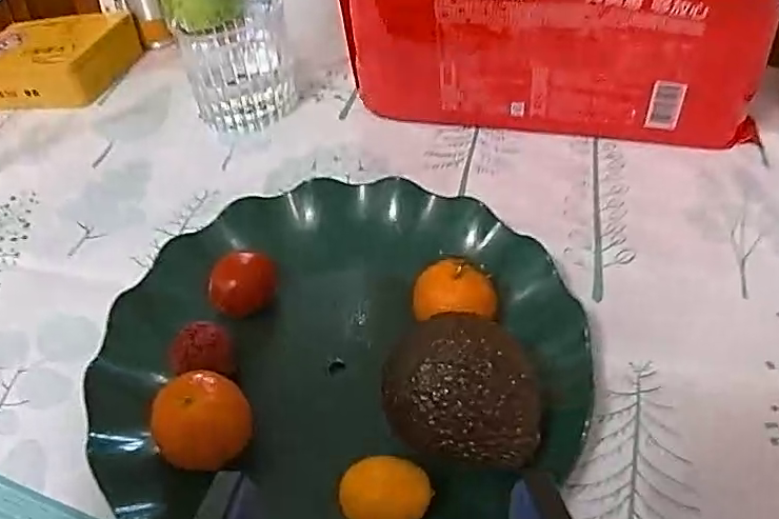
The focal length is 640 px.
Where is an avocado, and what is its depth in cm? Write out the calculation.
Pixel: (459, 386)
Opposite edges: (382, 382), (541, 395)
Apparent span = √((541 - 382)² + (395 - 382)²) = 160 px
Real span ≈ 6.4 cm
Distance from the camera = focal length · real span / apparent span = 640 · 6.4 / 160 = 25.6 cm
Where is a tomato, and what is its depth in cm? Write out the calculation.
Pixel: (242, 282)
Opposite edges: (208, 284), (275, 284)
Apparent span = 275 - 208 = 67 px
Real span ≈ 3.5 cm
Distance from the camera = focal length · real span / apparent span = 640 · 3.5 / 67 = 33.4 cm
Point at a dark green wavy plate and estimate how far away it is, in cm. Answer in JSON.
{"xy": [347, 248], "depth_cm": 35.6}
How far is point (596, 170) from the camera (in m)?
0.400
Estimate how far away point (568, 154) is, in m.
0.410
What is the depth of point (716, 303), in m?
0.323
